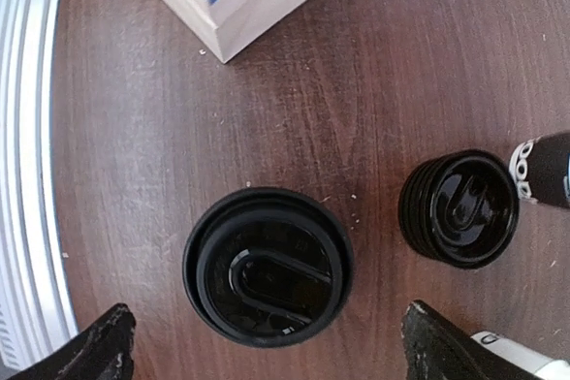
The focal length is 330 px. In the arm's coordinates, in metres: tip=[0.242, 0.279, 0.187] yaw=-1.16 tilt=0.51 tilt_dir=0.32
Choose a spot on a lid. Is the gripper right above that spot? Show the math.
Lid: at (269, 255)
Spot straight below the gripper: (263, 274)
Offset right in the image ≈ 0.003 m
Offset up in the image ≈ 0.010 m
Image right, in the arm's axes = (cos(yaw), sin(yaw)) = (cos(-1.16), sin(-1.16)) = (0.399, -0.917)
Image up, in the arm's axes = (-sin(yaw), cos(yaw)) = (0.917, 0.399)
Move = offset right × image right + offset up × image up = 0.003 × (0.399, -0.917) + 0.010 × (0.917, 0.399) = (0.010, 0.001) m
Target = tip + move = (0.242, 0.279) + (0.010, 0.001) = (0.252, 0.280) m
Length of the move = √(0.010² + 0.001²) = 0.010 m
Lined up (within 0.02 m)? 0.010 < 0.02, so yes
